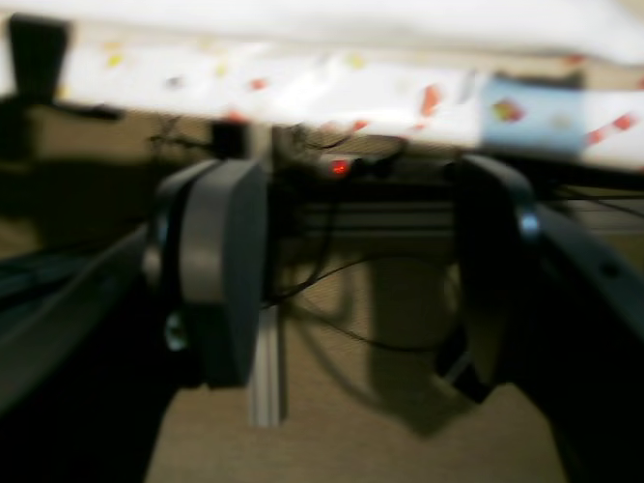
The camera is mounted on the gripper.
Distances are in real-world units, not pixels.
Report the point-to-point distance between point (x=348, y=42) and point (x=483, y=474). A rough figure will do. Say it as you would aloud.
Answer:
one hundred ten centimetres
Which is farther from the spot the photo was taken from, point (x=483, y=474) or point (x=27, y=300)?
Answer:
point (x=483, y=474)
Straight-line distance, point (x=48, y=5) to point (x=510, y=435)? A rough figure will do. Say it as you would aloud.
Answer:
one hundred eleven centimetres
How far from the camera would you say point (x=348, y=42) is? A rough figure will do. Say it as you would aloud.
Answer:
twenty-three centimetres
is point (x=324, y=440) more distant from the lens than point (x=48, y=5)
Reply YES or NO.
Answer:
YES
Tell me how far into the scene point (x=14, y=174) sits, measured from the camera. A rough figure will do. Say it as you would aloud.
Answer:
one hundred twenty-three centimetres
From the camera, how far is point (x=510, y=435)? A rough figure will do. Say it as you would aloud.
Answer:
one hundred nine centimetres
